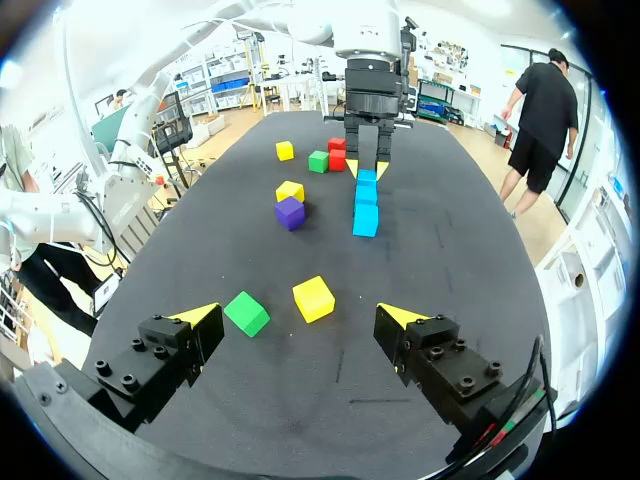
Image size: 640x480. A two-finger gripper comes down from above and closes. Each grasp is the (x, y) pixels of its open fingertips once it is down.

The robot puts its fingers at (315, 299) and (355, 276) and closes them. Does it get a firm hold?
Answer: No

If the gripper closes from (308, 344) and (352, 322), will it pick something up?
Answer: No

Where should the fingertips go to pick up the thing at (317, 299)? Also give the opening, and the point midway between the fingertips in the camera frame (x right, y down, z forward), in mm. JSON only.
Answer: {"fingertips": [[291, 314], [335, 293]], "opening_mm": 51, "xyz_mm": [8, 72, 207]}

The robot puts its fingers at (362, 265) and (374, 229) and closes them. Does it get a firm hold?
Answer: No

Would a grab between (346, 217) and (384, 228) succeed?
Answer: Yes

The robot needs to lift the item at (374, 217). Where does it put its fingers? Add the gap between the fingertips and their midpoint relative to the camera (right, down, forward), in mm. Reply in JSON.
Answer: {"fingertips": [[346, 222], [382, 227]], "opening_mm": 51, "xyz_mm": [79, -11, 279]}

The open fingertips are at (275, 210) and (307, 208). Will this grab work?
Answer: Yes

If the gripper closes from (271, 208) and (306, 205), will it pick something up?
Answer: Yes

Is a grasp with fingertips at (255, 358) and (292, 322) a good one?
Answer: No

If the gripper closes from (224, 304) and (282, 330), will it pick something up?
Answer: Yes

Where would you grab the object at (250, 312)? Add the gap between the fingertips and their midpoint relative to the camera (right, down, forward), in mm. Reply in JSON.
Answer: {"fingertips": [[238, 347], [262, 291]], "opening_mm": 67, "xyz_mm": [-57, 88, 199]}

